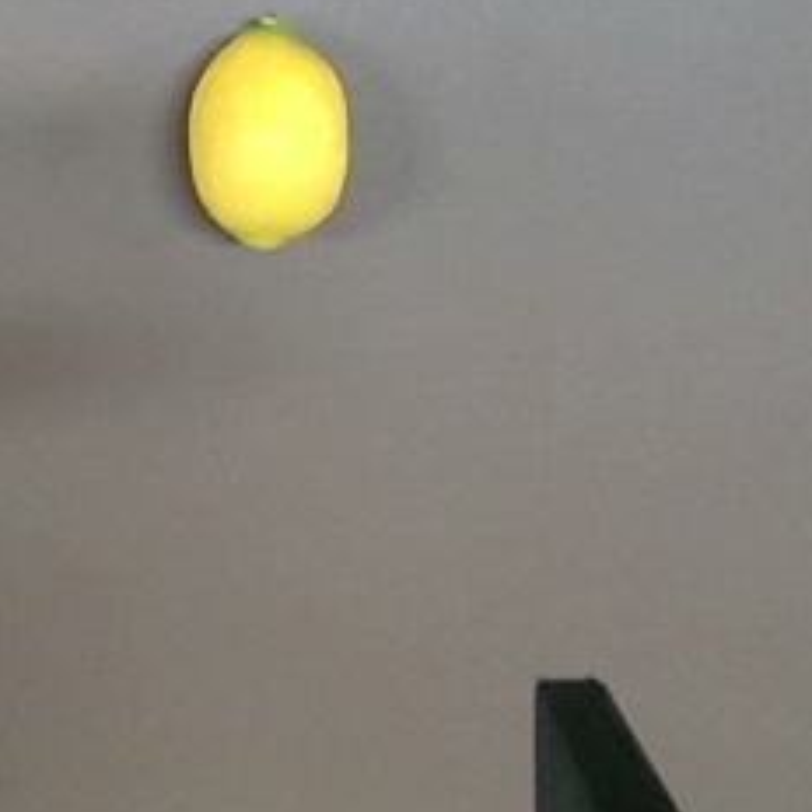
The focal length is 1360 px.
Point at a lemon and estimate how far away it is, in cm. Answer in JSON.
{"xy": [271, 141], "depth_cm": 52.0}
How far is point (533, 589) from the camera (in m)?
0.61
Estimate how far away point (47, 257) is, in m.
0.59
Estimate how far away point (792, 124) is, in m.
0.58
